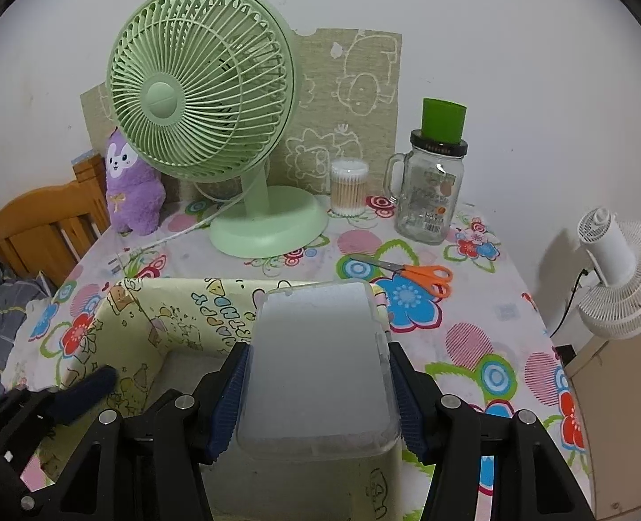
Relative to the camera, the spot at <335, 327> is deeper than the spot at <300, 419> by 0.024m.
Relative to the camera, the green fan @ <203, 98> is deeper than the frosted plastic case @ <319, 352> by 0.076m.
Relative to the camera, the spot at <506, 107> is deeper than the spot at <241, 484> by 0.195m.
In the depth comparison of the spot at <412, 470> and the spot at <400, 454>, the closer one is the spot at <400, 454>.
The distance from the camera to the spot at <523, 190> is 0.428m.
